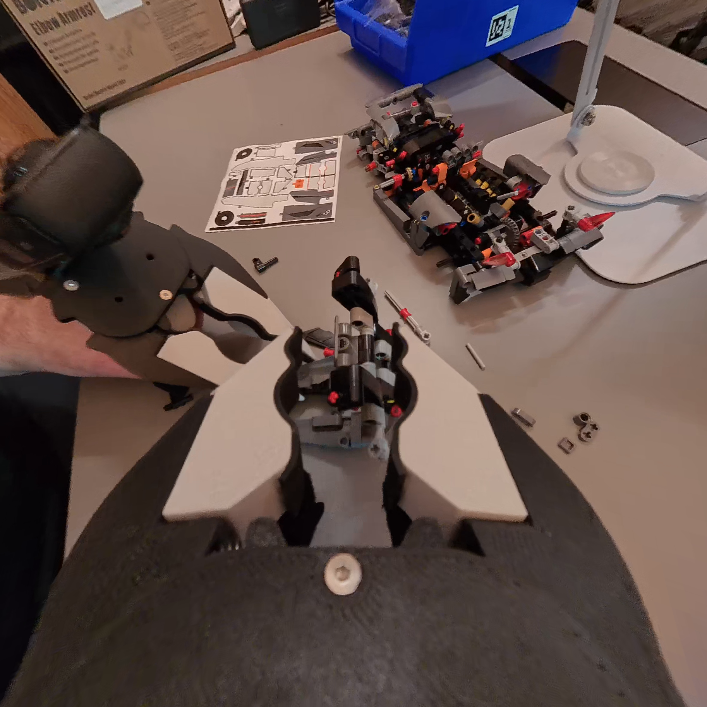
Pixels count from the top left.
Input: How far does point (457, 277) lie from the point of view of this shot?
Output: 25.2 centimeters
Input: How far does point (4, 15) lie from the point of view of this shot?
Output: 63.6 centimeters
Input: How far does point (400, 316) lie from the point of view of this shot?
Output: 27.4 centimeters
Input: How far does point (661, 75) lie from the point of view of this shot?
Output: 38.6 centimeters
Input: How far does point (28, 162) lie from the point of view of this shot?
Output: 9.7 centimeters
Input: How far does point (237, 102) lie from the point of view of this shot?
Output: 48.5 centimeters
